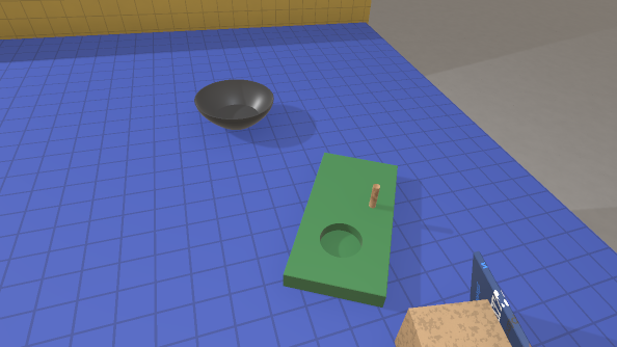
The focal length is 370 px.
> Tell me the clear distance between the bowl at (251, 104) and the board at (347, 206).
88 mm
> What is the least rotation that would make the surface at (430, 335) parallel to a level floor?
0 degrees
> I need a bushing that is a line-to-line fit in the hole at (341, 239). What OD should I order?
37 mm
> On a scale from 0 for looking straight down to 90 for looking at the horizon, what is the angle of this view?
48 degrees
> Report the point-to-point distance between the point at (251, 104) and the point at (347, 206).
217 mm
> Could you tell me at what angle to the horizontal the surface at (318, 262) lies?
0 degrees
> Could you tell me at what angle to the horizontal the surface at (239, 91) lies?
53 degrees
